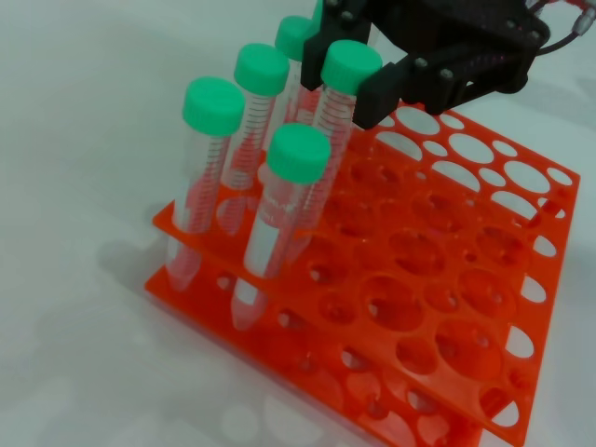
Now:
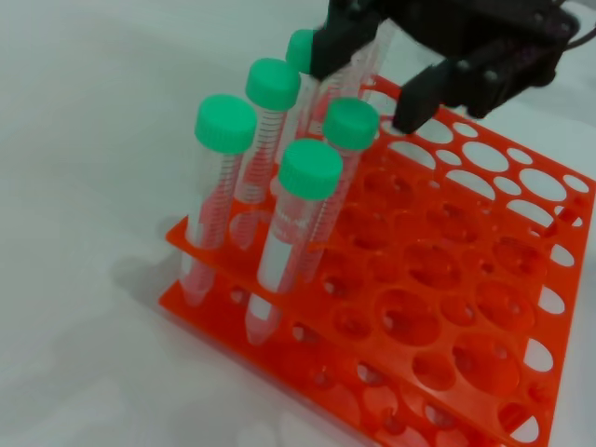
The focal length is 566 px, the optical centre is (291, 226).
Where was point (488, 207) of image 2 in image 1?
[473, 198]
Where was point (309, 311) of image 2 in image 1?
[295, 296]
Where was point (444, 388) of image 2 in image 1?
[426, 373]
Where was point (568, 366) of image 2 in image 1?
[549, 355]
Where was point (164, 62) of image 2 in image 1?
[152, 49]
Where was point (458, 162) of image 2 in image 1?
[444, 153]
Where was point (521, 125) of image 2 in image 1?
[508, 119]
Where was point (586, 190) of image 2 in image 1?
[569, 183]
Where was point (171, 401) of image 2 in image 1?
[156, 385]
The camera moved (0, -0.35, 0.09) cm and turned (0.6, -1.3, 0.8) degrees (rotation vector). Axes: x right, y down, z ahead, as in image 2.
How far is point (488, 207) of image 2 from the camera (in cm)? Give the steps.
Match in image 1: (473, 198)
Lens distortion: small
Corrected for the turn = (473, 198) rotated by (-0.6, 1.3, -0.8) degrees = (487, 201)
Shift in y = 201 - 207 = -6 px, too small to triangulate
Depth ≈ 30.7 cm
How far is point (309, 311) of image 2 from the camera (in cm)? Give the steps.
Match in image 1: (295, 296)
Lens distortion: small
Corrected for the turn = (295, 296) rotated by (-0.6, 1.3, -0.8) degrees = (309, 302)
Shift in y = 302 - 311 = -9 px, too small to triangulate
Depth ≈ 22.0 cm
